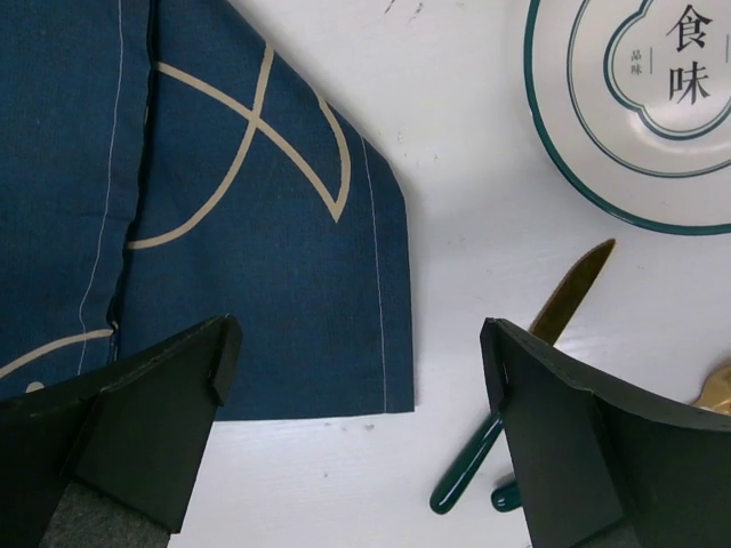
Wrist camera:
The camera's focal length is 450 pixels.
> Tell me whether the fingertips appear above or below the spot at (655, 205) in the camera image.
Below.
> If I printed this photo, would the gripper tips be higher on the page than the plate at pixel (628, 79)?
No.
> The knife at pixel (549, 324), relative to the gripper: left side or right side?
Right.
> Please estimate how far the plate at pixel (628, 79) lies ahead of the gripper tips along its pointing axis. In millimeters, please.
Around 138 millimeters.
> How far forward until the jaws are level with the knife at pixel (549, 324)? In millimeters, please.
Around 61 millimeters.
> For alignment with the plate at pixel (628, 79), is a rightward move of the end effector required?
Yes.
